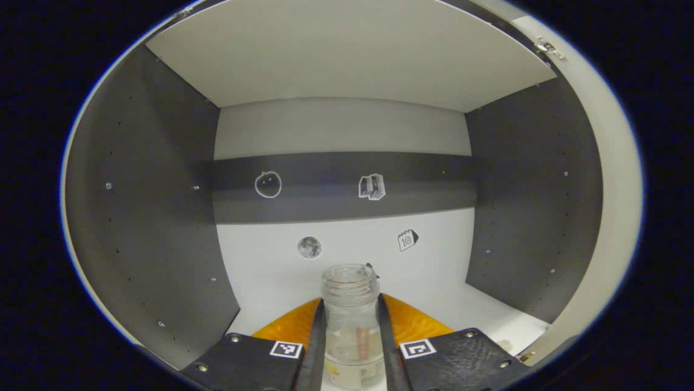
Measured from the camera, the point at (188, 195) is 8.3in away.
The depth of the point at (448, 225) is 14.0in.
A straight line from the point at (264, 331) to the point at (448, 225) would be 14.8in long.
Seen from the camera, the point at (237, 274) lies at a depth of 11.7in.
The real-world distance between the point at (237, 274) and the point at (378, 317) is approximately 12.0in.
